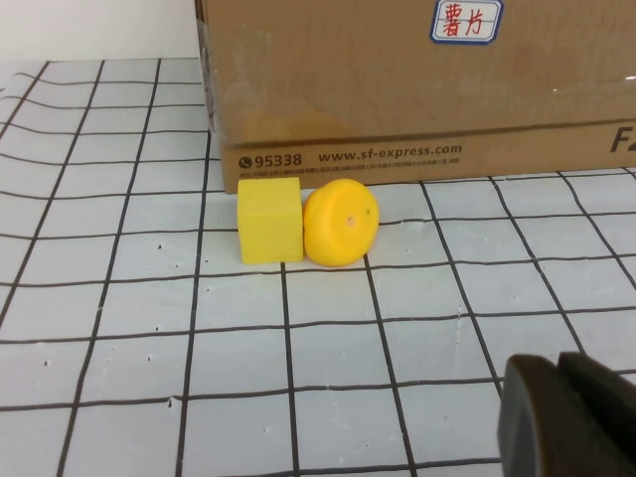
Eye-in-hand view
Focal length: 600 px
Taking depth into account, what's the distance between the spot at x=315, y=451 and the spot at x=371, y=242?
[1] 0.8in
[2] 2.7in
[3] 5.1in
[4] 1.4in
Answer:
[3]
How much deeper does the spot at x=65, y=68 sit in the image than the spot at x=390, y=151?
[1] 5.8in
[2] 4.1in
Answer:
[1]
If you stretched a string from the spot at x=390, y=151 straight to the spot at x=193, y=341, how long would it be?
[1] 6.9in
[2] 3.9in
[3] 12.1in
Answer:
[1]
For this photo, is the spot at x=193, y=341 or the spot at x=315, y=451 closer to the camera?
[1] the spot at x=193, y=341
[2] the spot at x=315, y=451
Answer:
[2]
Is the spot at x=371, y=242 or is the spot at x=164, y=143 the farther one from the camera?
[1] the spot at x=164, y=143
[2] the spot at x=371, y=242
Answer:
[1]
